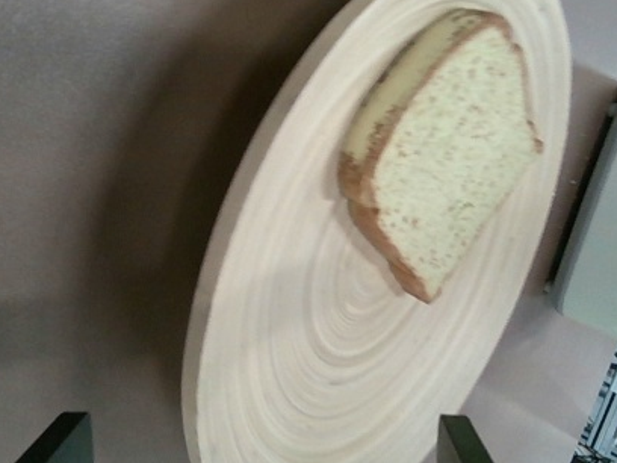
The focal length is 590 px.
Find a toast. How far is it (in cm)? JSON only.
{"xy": [448, 147], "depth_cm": 26.3}
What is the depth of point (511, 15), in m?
0.265
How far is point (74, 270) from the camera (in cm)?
19.0
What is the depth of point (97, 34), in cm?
17.0
